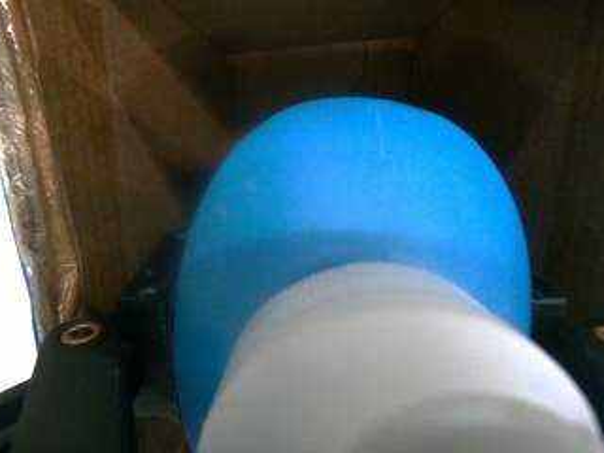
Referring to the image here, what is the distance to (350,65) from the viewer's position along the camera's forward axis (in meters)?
0.21

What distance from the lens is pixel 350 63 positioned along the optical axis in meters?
0.21

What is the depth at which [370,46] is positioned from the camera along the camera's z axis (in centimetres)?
20.9

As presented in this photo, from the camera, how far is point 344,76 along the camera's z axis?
21.2 cm

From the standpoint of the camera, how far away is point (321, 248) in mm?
74

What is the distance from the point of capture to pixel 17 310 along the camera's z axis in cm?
26.1
